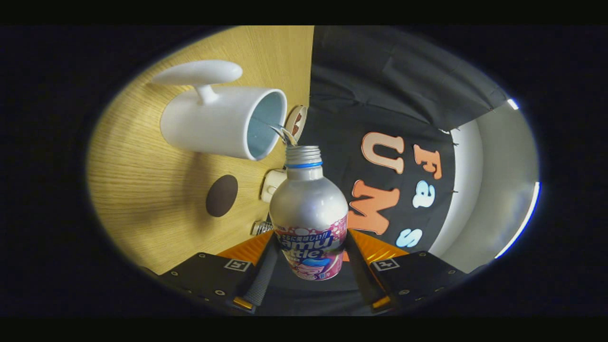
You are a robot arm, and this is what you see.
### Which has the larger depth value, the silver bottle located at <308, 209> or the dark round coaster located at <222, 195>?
the dark round coaster

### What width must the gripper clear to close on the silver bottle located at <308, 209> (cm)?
6.0 cm

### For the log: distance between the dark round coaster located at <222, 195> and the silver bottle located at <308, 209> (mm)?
227 mm

